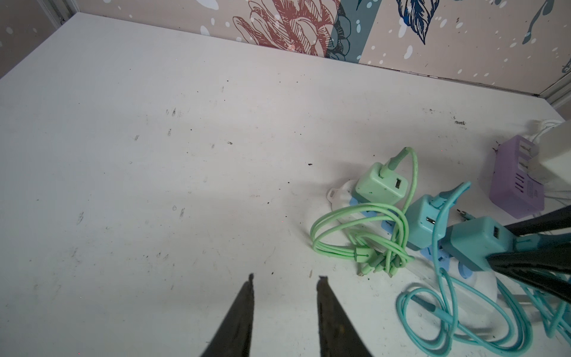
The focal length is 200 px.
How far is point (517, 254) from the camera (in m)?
0.162
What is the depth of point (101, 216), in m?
0.214
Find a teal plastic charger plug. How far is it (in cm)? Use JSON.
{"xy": [476, 238], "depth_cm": 18.0}
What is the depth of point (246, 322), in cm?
7.3
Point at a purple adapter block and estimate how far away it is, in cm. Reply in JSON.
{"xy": [516, 194], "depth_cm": 29.3}
